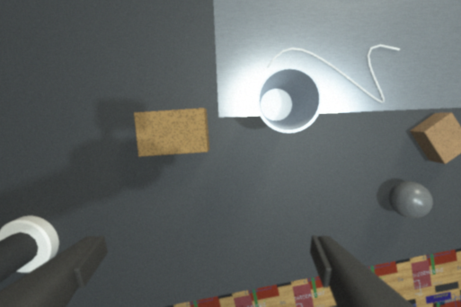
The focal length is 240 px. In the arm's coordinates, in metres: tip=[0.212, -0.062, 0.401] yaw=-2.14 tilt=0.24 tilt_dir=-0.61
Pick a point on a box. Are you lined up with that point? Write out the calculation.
Box: pixel (172, 132)
Where the gripper would land: (229, 145)
Offset right in the picture ≈ -0.084 m
Offset up in the picture ≈ 0.023 m
Picture right, in the arm's axes = (cos(yaw), sin(yaw)) = (cos(-2.14), sin(-2.14)) = (-0.539, -0.842)
Picture up, in the arm's axes = (-sin(yaw), cos(yaw)) = (0.842, -0.539)
Move = offset right * picture right + offset up * picture up = -0.084 * (-0.539, -0.842) + 0.023 * (0.842, -0.539) = (0.065, 0.058) m
New position = tip + move = (0.212, -0.062) + (0.065, 0.058) = (0.277, -0.004) m
Distance to move = sqrt(0.065^2 + 0.058^2) = 0.087 m
Lined up (within 0.02 m)? 0.087 >= 0.02, so no
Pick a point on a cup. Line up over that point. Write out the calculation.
Cup: pixel (288, 99)
Where the gripper would land: (229, 145)
Offset right in the picture ≈ 0.096 m
Offset up in the picture ≈ 0.076 m
Picture right, in the arm's axes = (cos(yaw), sin(yaw)) = (cos(-2.14), sin(-2.14)) = (-0.539, -0.842)
Picture up, in the arm's axes = (-sin(yaw), cos(yaw)) = (0.842, -0.539)
Move = offset right * picture right + offset up * picture up = 0.096 * (-0.539, -0.842) + 0.076 * (0.842, -0.539) = (0.012, -0.122) m
New position = tip + move = (0.212, -0.062) + (0.012, -0.122) = (0.224, -0.184) m
Distance to move = sqrt(0.012^2 + (-0.122)^2) = 0.123 m
Lined up already (within 0.02 m)? 0.123 >= 0.02, so no
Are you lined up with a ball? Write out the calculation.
Ball: pixel (411, 199)
Where the gripper would land: (229, 145)
Offset right in the picture ≈ 0.270 m
Offset up in the picture ≈ -0.074 m
Picture right, in the arm's axes = (cos(yaw), sin(yaw)) = (cos(-2.14), sin(-2.14)) = (-0.539, -0.842)
Picture up, in the arm's axes = (-sin(yaw), cos(yaw)) = (0.842, -0.539)
Move = offset right * picture right + offset up * picture up = 0.270 * (-0.539, -0.842) + (-0.074) * (0.842, -0.539) = (-0.208, -0.187) m
New position = tip + move = (0.212, -0.062) + (-0.208, -0.187) = (0.004, -0.249) m
Distance to move = sqrt((-0.208)^2 + (-0.187)^2) = 0.280 m
Lined up (within 0.02 m)? 0.280 >= 0.02, so no
